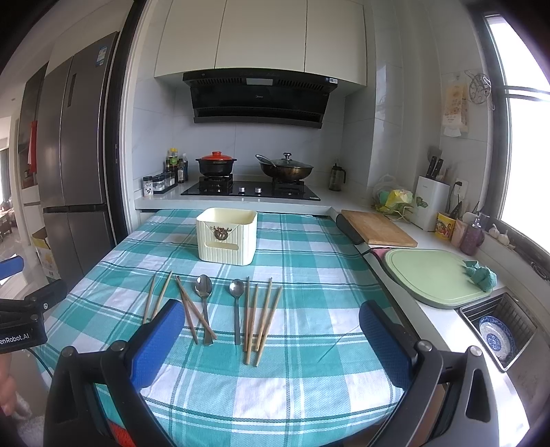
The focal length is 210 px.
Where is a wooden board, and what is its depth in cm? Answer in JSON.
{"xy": [378, 227], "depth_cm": 73.6}
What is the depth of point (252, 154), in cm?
144.4
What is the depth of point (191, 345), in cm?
32.9
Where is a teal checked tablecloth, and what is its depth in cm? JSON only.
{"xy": [309, 371], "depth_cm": 29.9}
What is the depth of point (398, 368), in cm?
6.3
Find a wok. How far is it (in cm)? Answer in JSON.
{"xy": [285, 167], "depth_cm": 111.2}
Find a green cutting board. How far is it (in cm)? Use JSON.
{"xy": [433, 275], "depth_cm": 44.3}
